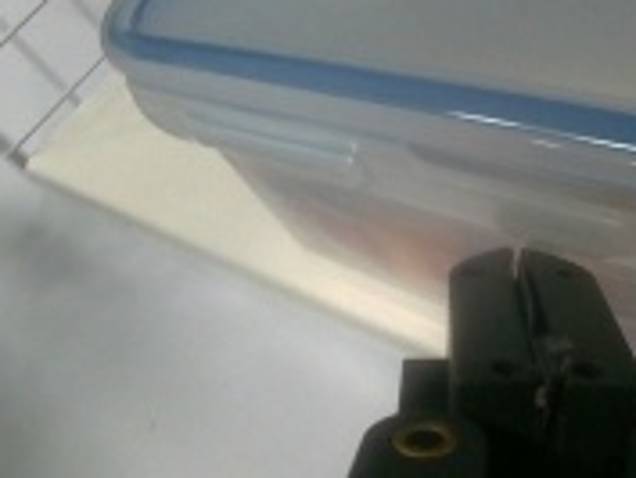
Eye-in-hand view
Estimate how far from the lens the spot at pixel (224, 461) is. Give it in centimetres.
In this image, the depth of the spot at pixel (224, 461) is roughly 18.2 centimetres.

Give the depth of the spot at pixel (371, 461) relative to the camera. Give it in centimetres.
In camera coordinates, the spot at pixel (371, 461) has a depth of 6.9 centimetres.

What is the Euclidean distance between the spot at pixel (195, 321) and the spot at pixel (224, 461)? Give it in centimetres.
A string stretched from the spot at pixel (195, 321) to the spot at pixel (224, 461) would measure 4.6 centimetres.

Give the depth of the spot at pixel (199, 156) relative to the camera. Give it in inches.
Measured from the camera, the spot at pixel (199, 156) is 9.5 inches away.

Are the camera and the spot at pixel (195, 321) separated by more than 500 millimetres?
no

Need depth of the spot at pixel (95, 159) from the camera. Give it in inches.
The spot at pixel (95, 159) appears at a camera distance of 10.5 inches.

